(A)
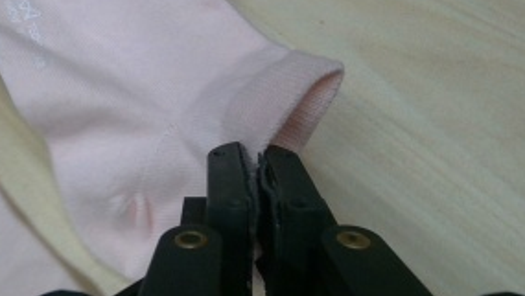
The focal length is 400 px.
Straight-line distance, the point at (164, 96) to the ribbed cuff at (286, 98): 0.039 m.
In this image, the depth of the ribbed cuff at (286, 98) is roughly 0.102 m.
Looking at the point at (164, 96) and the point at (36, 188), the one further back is the point at (36, 188).
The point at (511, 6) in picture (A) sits 0.154 m from the camera.
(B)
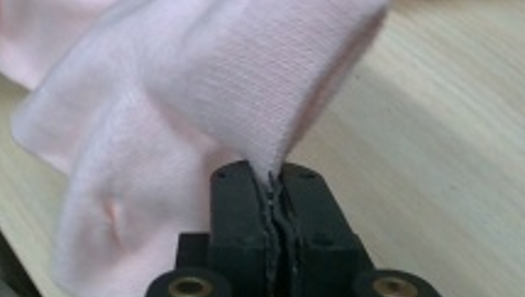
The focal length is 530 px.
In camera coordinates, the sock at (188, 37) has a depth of 0.110 m.
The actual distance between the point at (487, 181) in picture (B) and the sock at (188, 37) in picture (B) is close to 0.096 m.
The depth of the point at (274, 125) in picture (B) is 0.106 m.
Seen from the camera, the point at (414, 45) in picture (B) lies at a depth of 0.175 m.
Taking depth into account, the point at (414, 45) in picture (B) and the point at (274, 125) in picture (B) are 0.087 m apart.
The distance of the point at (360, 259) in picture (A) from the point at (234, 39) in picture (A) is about 0.083 m.
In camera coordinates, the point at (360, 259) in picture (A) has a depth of 0.067 m.
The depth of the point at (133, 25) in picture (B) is 0.124 m.
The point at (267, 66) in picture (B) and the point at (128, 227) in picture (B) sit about 0.045 m from each other.
